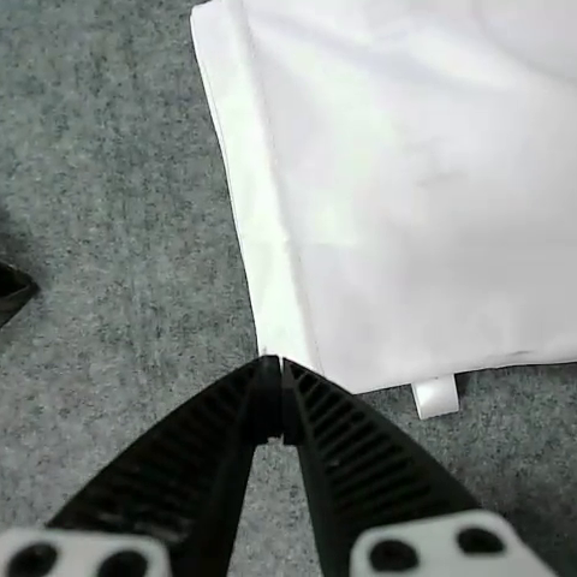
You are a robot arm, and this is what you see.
> From this vantage point, how far off is the shirt at 471,191? (in centimeters) Round it. Just the number.
19
> Say the depth of the small white tag at 435,394. (in centimeters) Round it. Just the number.
19
> If I drew a straight line from the shirt at 471,191 to the small white tag at 435,394, how long would it be? (in centimeters) Round it. Just the number.
7
